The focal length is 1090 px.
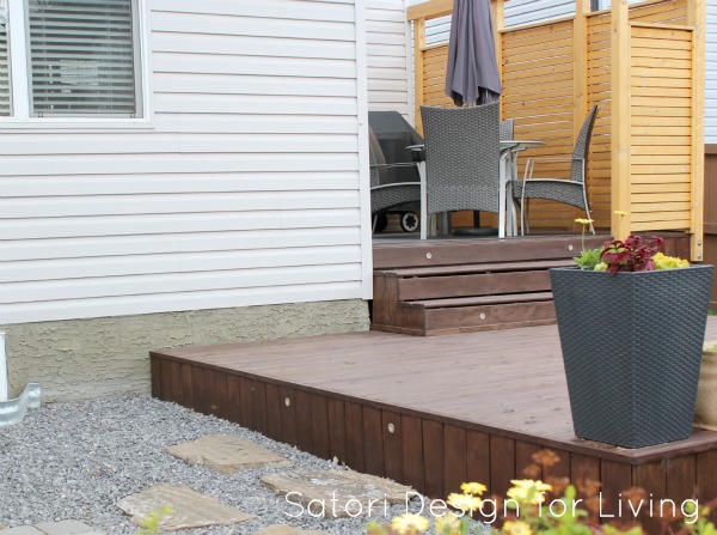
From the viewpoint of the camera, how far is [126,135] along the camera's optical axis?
5.62m

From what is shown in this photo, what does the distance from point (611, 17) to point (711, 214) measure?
304 cm

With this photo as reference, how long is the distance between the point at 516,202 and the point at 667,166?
3.72ft

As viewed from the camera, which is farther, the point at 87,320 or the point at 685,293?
the point at 87,320

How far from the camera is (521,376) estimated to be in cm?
449

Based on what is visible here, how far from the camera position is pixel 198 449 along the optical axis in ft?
14.3

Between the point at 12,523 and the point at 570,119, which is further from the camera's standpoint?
the point at 570,119

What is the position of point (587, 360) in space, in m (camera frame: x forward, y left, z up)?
(3.14, -0.66, -0.27)

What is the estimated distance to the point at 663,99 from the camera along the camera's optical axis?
738 cm

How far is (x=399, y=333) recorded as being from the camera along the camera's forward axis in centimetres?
612

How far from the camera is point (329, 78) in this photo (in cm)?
615

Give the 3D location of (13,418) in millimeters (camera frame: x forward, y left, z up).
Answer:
(5102, 1620, -708)

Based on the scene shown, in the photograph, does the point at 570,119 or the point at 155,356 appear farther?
the point at 570,119

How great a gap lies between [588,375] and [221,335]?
10.3 feet

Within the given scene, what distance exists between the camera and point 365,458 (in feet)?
13.5

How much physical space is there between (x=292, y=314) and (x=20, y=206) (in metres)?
1.60

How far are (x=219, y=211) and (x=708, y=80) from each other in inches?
357

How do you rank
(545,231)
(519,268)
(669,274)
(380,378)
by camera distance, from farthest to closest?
(545,231) → (519,268) → (380,378) → (669,274)

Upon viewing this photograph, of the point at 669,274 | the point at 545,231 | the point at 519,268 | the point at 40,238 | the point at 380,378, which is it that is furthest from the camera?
the point at 545,231

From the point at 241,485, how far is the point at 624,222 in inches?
163

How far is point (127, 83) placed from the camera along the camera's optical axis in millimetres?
5648

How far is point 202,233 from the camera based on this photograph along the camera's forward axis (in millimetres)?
5828

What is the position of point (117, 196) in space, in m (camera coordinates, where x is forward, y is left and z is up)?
(5.61, 1.24, 0.36)
